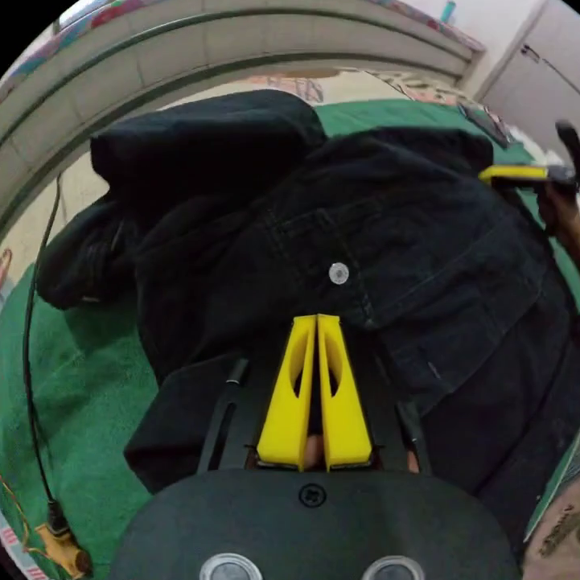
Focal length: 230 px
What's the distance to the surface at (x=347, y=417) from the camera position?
about 64 mm

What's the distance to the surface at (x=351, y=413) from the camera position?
about 66 mm

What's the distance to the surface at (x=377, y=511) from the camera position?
about 33 mm

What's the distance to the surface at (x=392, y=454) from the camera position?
about 50 mm

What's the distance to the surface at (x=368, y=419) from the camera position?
about 63 mm

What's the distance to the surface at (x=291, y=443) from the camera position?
about 58 mm

